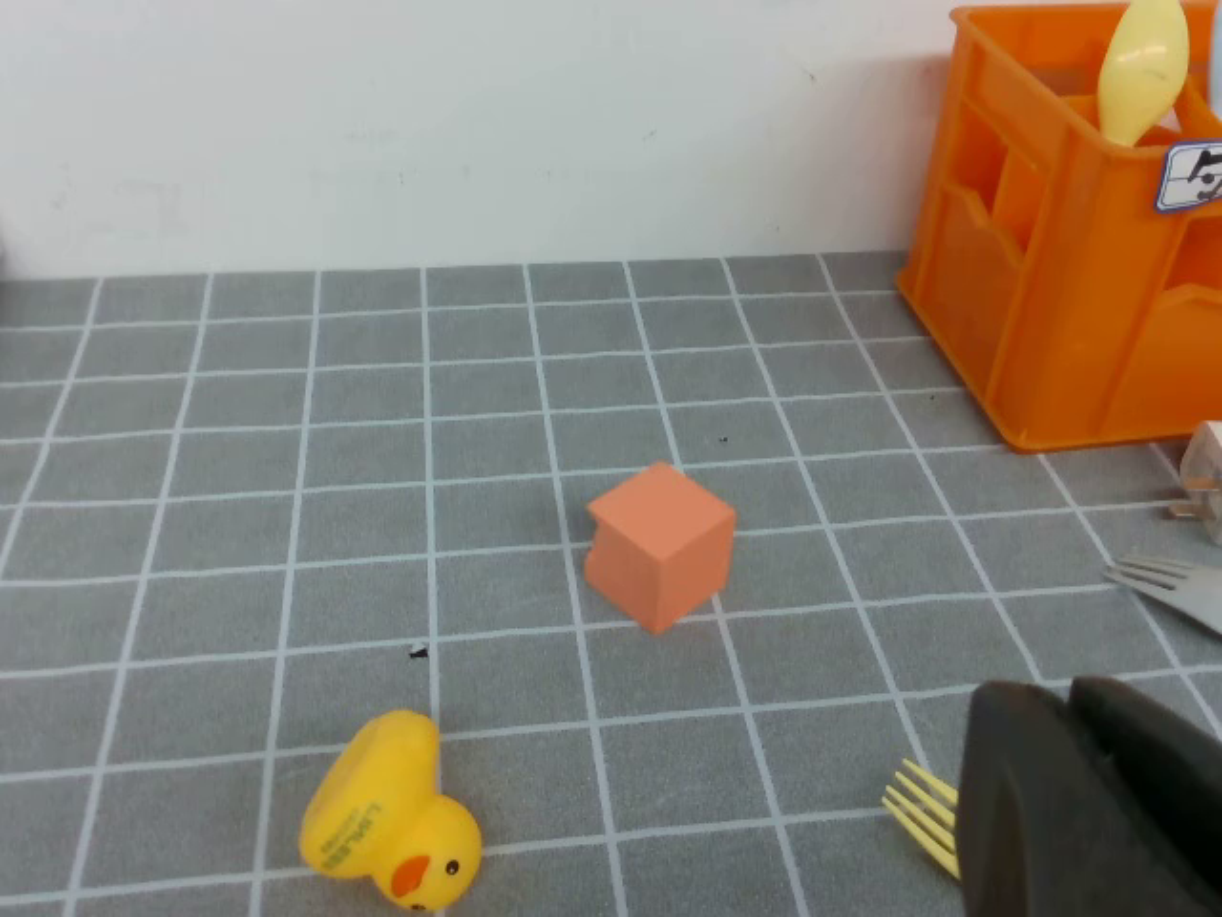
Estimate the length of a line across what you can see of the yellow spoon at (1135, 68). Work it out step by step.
Actual size ≈ 3.1 cm
Endpoints: (1103, 59), (1184, 83)
Size in the image = √((1184 - 1103)² + (83 - 59)²) = 84 px
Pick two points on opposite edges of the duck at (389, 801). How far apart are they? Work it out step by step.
Actual size ≈ 4.6 cm
Endpoints: (327, 777), (481, 838)
Size in the image = √((481 - 327)² + (838 - 777)²) = 166 px
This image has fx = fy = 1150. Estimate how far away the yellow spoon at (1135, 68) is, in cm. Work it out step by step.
Depth = focal length × actual size / size in the image = 1150 × 3.1 / 84 = 42.4 cm
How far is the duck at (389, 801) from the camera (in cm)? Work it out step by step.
Depth = focal length × actual size / size in the image = 1150 × 4.6 / 166 = 31.9 cm
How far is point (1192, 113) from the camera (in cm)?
46.1
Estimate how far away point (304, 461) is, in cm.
47.0
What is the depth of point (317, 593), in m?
0.41
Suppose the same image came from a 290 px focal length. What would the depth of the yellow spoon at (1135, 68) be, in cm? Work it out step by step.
Depth = focal length × actual size / size in the image = 290 × 3.1 / 84 = 10.7 cm
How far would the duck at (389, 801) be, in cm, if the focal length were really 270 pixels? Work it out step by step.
Depth = focal length × actual size / size in the image = 270 × 4.6 / 166 = 7.5 cm
